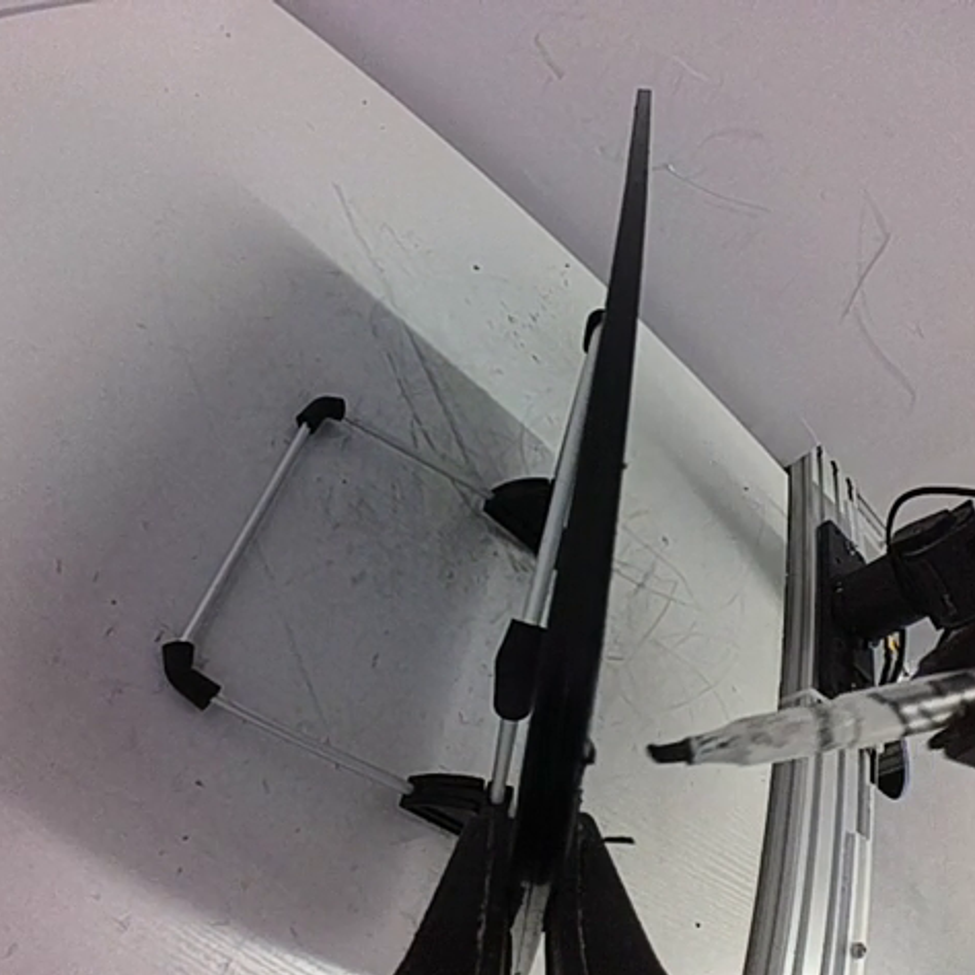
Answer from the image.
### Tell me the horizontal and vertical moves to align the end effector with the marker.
Shift 5.6 centimetres right and 0.6 centimetres up.

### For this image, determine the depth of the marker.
It's roughly 10.4 centimetres from the lens.

